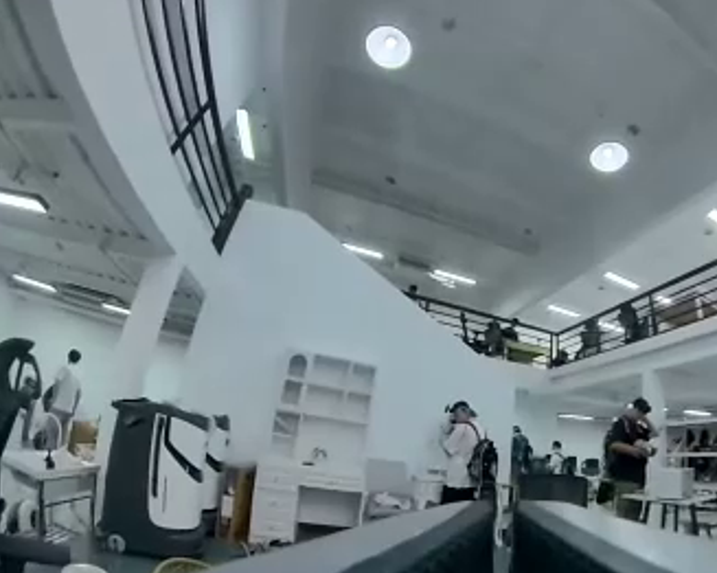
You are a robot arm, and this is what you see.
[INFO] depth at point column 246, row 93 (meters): 4.20
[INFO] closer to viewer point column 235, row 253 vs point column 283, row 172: point column 235, row 253
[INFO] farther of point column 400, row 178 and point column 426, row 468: point column 400, row 178
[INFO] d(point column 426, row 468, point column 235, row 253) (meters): 3.42
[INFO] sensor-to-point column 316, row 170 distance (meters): 7.13
